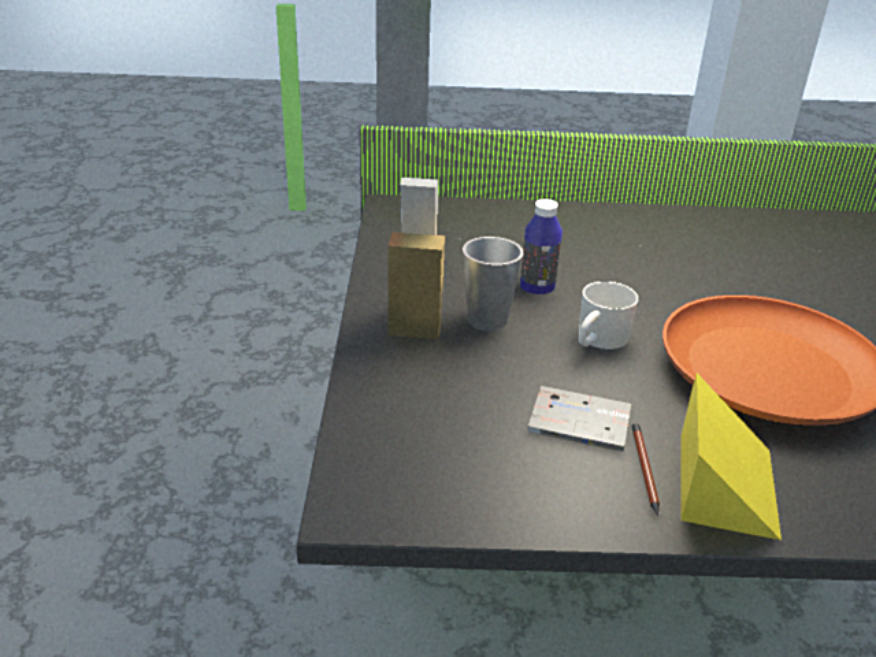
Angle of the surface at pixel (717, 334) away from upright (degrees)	88 degrees
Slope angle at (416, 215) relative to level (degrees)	77 degrees
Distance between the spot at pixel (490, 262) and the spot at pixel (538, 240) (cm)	8 cm
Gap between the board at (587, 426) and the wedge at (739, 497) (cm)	6 cm
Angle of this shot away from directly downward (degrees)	57 degrees
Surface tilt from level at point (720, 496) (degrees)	90 degrees
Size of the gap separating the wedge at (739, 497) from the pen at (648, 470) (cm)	2 cm
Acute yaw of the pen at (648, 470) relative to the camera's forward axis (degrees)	1 degree
